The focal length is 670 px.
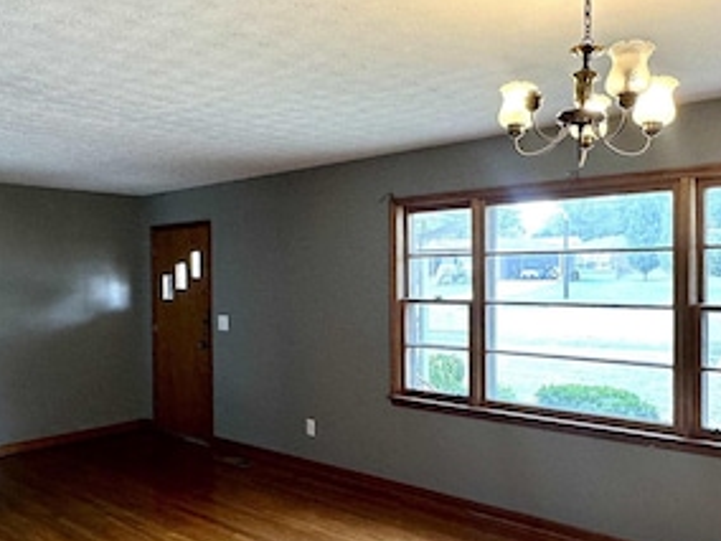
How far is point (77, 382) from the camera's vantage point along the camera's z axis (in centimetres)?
631

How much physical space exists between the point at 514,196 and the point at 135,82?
7.43 feet

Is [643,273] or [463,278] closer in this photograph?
[643,273]

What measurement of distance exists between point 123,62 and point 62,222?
397 centimetres

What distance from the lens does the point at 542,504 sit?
154 inches

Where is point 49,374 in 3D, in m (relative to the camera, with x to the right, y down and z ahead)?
(-2.87, 0.97, 6.11)

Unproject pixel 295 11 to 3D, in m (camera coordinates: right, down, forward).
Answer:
(-0.22, -0.85, 2.25)

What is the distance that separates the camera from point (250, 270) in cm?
574

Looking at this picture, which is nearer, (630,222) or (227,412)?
(630,222)

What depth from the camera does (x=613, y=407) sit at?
147 inches

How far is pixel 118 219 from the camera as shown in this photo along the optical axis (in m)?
6.66

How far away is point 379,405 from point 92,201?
11.9 ft

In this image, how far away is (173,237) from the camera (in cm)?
653

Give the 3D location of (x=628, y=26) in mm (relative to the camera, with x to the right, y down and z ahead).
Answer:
(951, -861, 2420)

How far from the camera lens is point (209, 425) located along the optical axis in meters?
6.09

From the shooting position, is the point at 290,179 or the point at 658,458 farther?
the point at 290,179

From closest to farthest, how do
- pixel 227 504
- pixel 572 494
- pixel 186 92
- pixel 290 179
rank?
pixel 186 92 → pixel 572 494 → pixel 227 504 → pixel 290 179

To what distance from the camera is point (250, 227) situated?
5.74m

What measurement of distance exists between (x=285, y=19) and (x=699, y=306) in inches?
98.2

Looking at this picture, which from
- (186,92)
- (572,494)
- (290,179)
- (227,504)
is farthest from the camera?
(290,179)

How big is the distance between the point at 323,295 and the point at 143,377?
2.71m

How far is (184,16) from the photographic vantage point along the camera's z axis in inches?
89.8

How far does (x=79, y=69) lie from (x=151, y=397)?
4.63 meters
